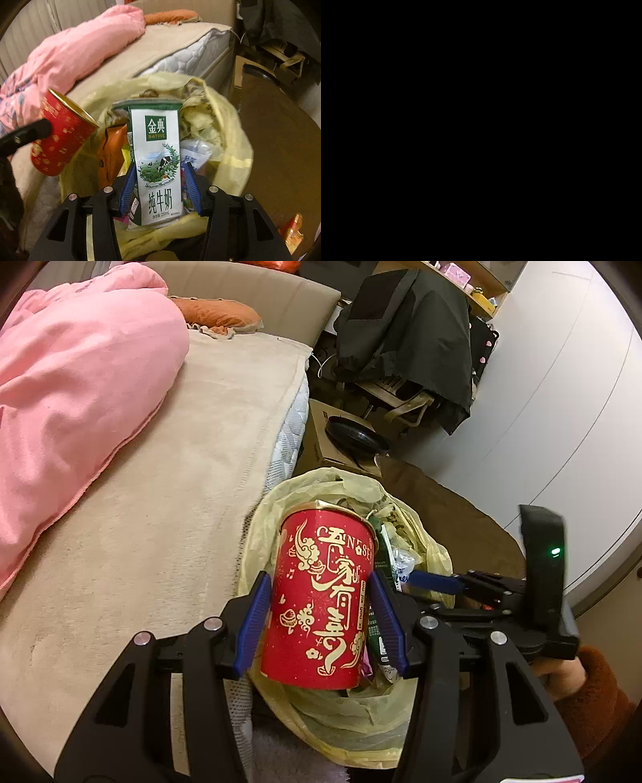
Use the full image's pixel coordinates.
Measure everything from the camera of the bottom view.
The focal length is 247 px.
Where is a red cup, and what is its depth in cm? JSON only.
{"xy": [321, 602], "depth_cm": 9.8}
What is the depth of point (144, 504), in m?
0.15
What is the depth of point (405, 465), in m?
0.41
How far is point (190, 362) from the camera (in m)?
0.36
